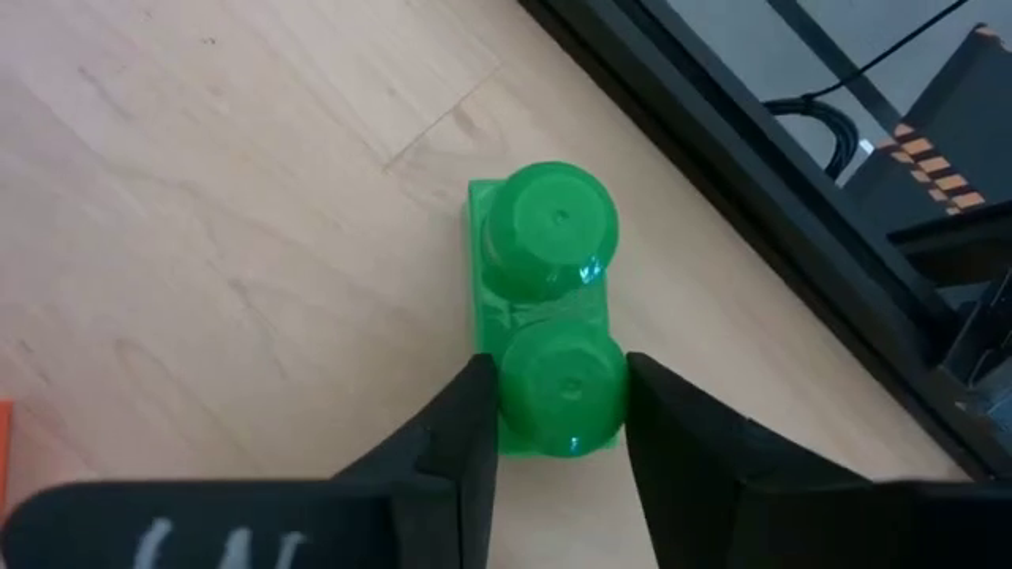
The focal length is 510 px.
Does the green two-stud block @ column 544, row 308 measure less than 0.07 m from side to side? Answer yes or no.
Answer: yes
I need the length of the green two-stud block @ column 544, row 308. A rough figure will do. Use a full sentence.
Answer: Measured along its longest side, the green two-stud block @ column 544, row 308 is about 0.05 m.
Which one is more distant from the lens: the green two-stud block @ column 544, row 308 or the black frame rail @ column 742, row 176? Use a full sentence.
Answer: Seen from the camera, of the green two-stud block @ column 544, row 308 and the black frame rail @ column 742, row 176 the further one is the black frame rail.
